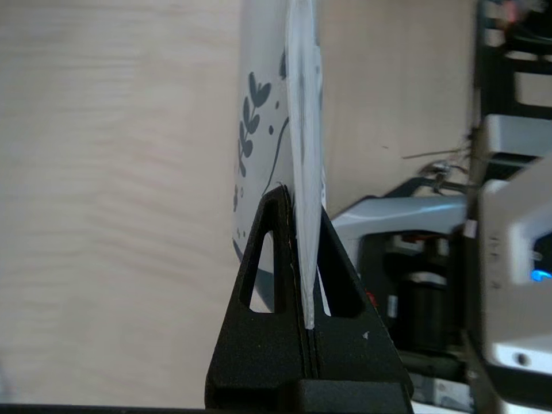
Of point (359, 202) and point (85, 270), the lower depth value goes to point (85, 270).
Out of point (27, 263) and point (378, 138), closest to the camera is point (27, 263).
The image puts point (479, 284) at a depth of 41 cm.
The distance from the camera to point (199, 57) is 28 cm.
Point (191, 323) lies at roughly 21 cm from the camera.
